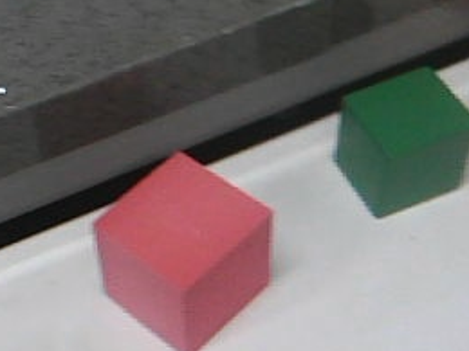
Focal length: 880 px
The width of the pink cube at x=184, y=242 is 3.3 inches.
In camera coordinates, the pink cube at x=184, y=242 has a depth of 15.8 inches.
